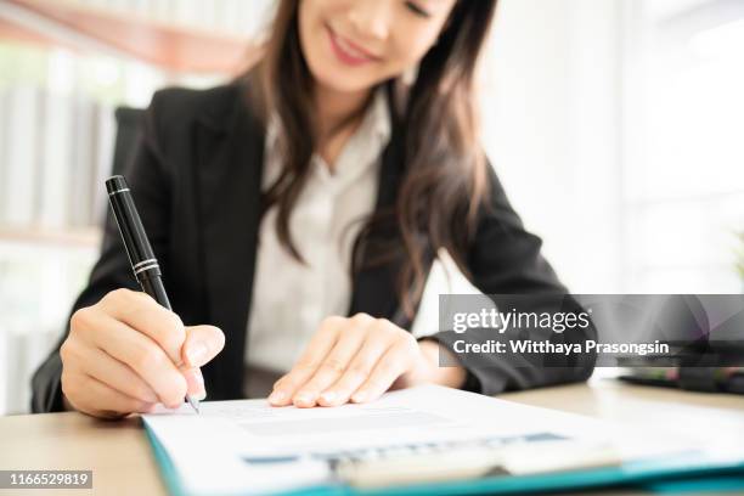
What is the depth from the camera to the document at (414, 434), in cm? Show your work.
Edge pixels: (159, 468), (672, 441)
Physical size across the view ≈ 27.6 cm
Size in the image = sqrt((672 - 159)^2 + (468 - 441)^2) = 514 px
Focal length ≈ 680 px
Depth = focal length * physical size / size in the image = 680 * 27.6 / 514 = 36.5 cm
